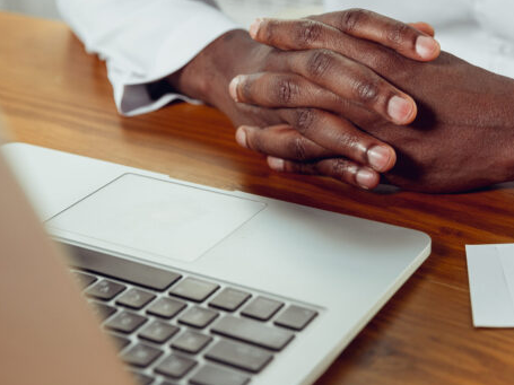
<question>Which of the surface at x=85, y=330 or the trackpad at x=155, y=218 is the shorter distance from the camera?</question>
<answer>The surface at x=85, y=330, I think.</answer>
<question>Let me know the depth of the keyboard key at x=120, y=268. Use m.</question>
<answer>That's 0.563 m.</answer>
<question>What's the z-distance of the surface at x=201, y=335 from the camera (m)?</question>
<answer>Roughly 0.516 m from the viewpoint.</answer>
<question>Camera distance of the surface at x=420, y=316 (m)?</question>
<answer>Estimated at 0.563 m.</answer>
